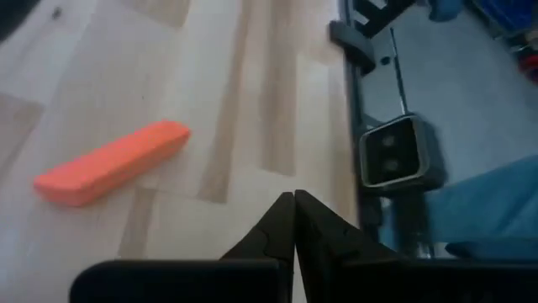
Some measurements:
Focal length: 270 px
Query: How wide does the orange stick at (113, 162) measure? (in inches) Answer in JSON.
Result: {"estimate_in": 0.7}
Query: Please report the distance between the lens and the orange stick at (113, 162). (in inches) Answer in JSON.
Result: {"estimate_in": 4.4}
